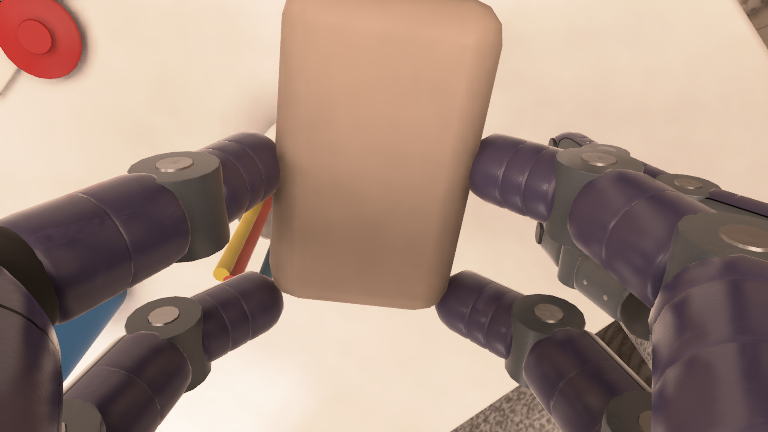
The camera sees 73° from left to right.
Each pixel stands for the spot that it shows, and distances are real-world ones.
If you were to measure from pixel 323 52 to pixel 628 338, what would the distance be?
2.971 feet

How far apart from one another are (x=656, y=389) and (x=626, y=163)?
65 mm

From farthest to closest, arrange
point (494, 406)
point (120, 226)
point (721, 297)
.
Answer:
point (494, 406) > point (120, 226) > point (721, 297)

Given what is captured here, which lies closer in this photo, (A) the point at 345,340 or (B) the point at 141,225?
(B) the point at 141,225

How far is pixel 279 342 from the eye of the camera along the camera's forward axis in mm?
532

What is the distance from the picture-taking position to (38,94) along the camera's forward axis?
418mm

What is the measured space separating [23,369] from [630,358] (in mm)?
932

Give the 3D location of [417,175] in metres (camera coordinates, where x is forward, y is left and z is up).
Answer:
(0.133, -0.009, 0.010)

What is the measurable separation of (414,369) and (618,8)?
1.268ft

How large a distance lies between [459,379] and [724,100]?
1.186 ft

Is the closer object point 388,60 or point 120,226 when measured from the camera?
point 120,226

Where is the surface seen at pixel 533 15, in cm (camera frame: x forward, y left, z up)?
(39.7, -11.5, 15.4)

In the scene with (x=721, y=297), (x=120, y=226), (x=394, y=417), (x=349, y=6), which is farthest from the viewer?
(x=394, y=417)

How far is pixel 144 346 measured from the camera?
0.12m

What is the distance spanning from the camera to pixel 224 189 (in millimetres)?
118

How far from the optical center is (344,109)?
0.13m

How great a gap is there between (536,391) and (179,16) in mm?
382

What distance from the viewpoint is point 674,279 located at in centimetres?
8.2

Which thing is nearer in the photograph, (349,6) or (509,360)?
(349,6)

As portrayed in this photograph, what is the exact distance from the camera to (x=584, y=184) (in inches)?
4.50

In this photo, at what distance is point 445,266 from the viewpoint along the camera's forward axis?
14.8 centimetres

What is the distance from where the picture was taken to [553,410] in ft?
0.40

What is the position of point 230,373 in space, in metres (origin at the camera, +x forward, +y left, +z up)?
(0.549, 0.163, -0.167)
